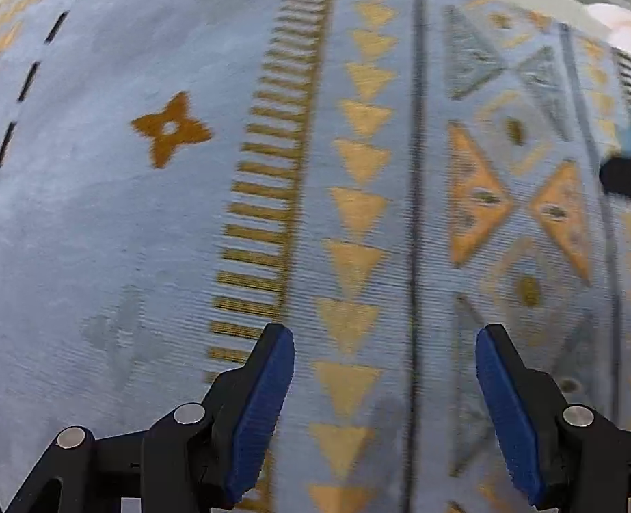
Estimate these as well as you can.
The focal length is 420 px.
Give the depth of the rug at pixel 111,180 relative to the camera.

The rug at pixel 111,180 is at a depth of 18.0 centimetres.

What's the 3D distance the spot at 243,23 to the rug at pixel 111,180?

The actual distance between the spot at 243,23 and the rug at pixel 111,180 is close to 11.5 centimetres.

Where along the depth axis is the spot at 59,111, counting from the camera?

The spot at 59,111 has a depth from the camera of 18.4 centimetres.

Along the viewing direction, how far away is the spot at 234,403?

The spot at 234,403 lies at roughly 8.6 centimetres from the camera.

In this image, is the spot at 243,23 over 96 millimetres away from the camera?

yes

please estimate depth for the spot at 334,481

Along the camera's viewing axis, the spot at 334,481 is 15.9 centimetres out.

